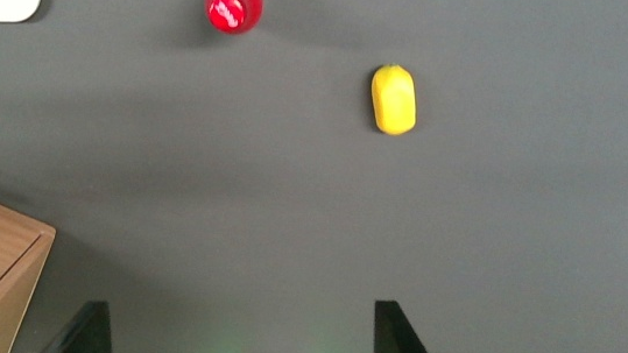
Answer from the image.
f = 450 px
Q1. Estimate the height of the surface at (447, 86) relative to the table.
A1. 0.0 cm.

